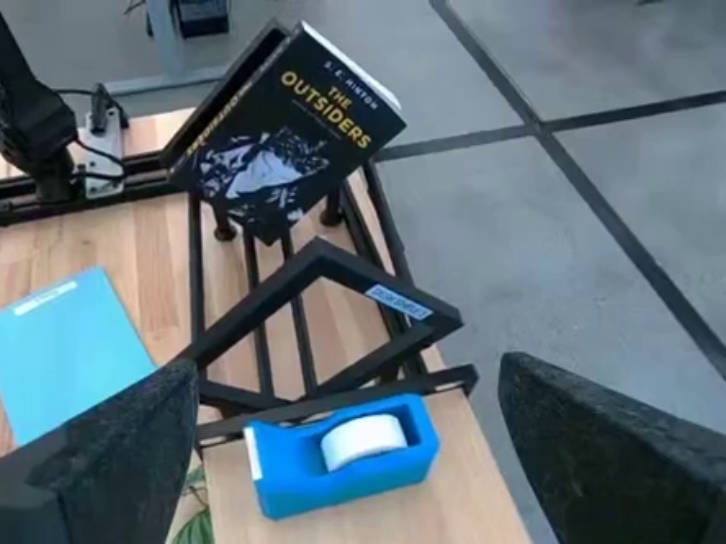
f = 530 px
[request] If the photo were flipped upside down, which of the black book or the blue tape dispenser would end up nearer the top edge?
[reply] The blue tape dispenser.
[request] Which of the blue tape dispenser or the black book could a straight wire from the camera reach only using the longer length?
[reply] The black book.
